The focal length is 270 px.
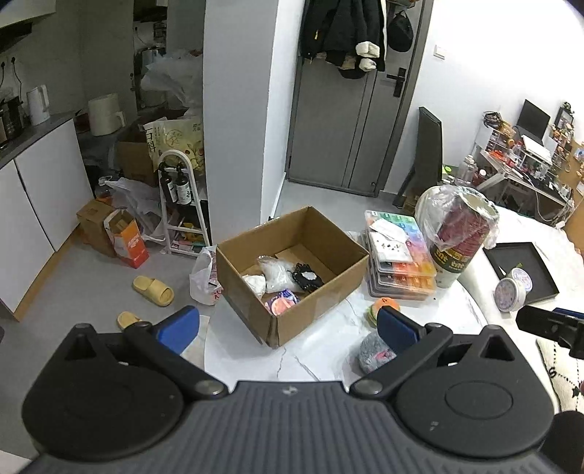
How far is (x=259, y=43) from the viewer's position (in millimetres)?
696

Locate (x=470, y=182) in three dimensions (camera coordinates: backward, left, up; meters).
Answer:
(-1.459, -1.187, 0.402)

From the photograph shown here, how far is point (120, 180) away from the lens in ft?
3.921

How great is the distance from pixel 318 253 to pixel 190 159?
2.504 feet

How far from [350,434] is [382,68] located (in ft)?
5.601

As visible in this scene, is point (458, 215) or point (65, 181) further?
point (65, 181)

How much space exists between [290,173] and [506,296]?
1.694 m

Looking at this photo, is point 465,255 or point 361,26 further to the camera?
point 361,26

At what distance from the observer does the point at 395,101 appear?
5.032ft

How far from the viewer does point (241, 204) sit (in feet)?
3.792

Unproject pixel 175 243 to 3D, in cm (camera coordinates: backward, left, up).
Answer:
(-136.9, 61.5, 0.0)

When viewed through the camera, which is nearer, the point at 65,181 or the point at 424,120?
the point at 65,181

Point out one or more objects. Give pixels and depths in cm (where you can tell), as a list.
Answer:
- grey plush toy [372, 351]: 35.2 cm
- small burger plush [381, 308]
- black tray [539, 265]
- white marble table [321, 346]: 40.6 cm
- open cardboard box [314, 298]: 36.9 cm

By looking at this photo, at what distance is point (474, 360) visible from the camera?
62 millimetres

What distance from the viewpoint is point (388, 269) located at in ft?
1.531

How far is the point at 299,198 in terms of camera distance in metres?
1.926

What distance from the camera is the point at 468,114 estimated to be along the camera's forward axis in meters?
1.451

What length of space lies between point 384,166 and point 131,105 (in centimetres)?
194.6
